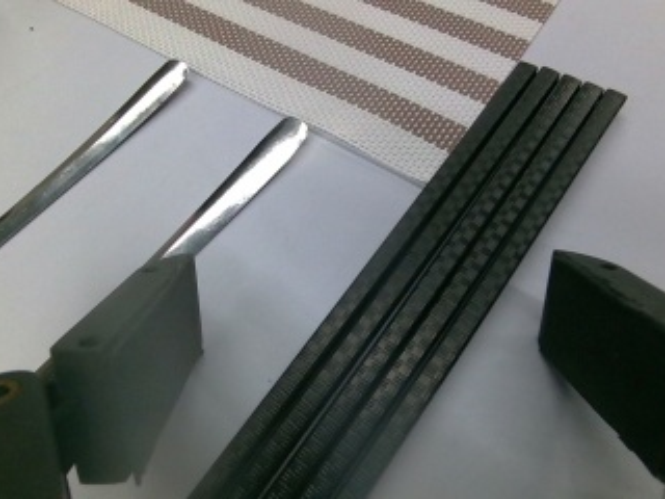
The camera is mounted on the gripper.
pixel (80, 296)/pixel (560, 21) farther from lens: Pixel (560, 21).
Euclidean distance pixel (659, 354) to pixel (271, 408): 2.7 inches.
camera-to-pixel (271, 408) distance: 3.7 inches.
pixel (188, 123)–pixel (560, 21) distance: 5.1 inches.
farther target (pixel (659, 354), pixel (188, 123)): Pixel (188, 123).
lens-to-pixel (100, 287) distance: 4.4 inches.
